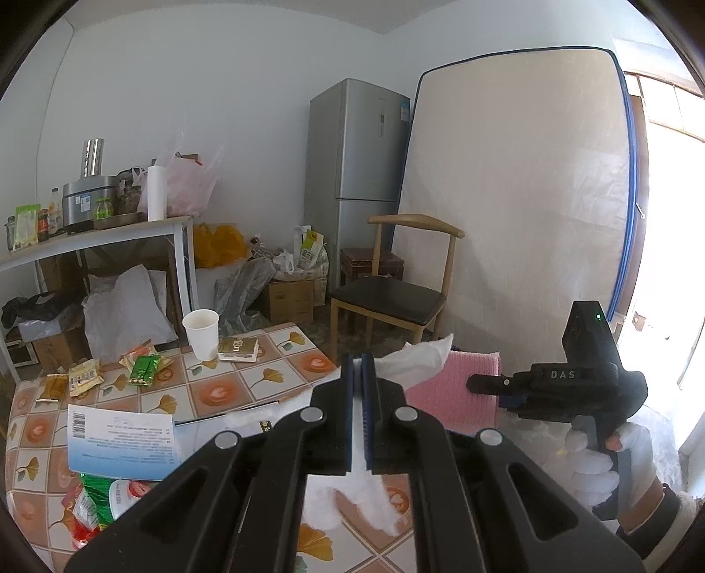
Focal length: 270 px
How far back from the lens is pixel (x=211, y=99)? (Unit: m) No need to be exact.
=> 1.5 m from the camera.
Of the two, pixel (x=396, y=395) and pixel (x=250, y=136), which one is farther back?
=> The more distant is pixel (x=250, y=136).
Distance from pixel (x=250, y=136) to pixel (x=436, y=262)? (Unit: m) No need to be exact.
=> Approximately 1.7 m.
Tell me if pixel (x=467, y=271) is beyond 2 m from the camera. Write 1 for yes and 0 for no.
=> 0
